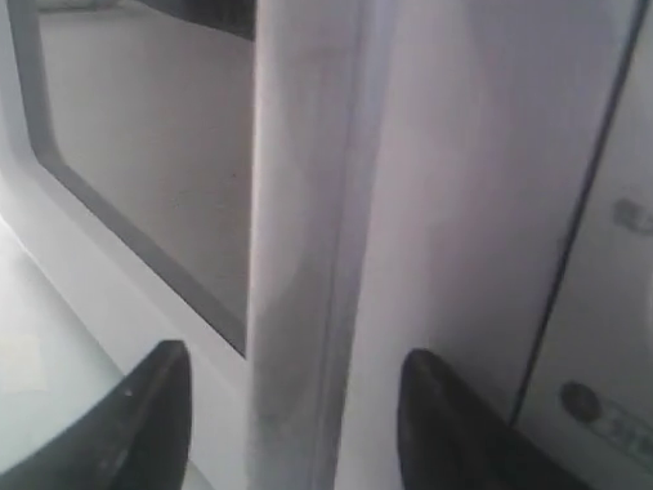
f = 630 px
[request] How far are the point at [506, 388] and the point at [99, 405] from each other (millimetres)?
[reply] My estimate is 59 mm.
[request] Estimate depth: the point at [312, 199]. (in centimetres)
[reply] About 9.6 cm from the camera.
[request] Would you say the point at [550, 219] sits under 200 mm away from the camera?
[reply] Yes.
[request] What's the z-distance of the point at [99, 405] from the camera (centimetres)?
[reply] 8.9 cm.
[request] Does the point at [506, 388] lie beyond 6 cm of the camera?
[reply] Yes.
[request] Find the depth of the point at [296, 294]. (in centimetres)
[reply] Depth: 10.5 cm.
